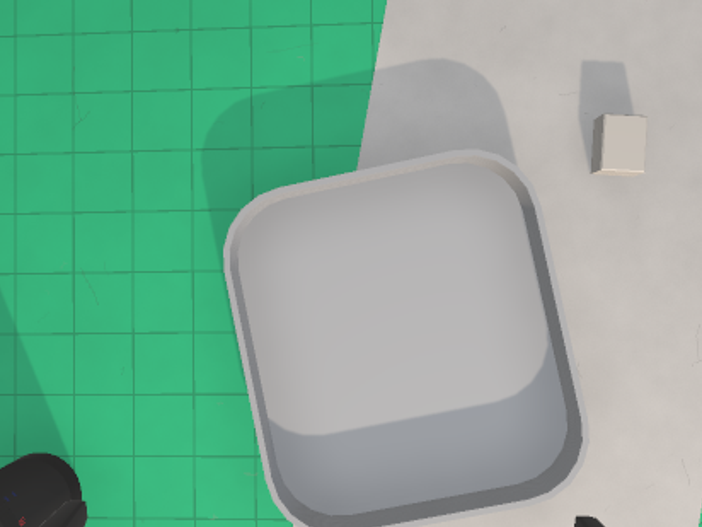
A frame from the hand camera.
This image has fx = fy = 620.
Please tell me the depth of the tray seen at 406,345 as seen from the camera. 0.407 m
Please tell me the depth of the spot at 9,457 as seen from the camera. 0.413 m
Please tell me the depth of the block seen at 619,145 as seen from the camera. 0.392 m
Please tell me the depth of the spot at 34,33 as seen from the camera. 0.416 m
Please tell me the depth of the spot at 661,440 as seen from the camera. 0.408 m
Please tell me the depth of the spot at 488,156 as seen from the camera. 0.381 m
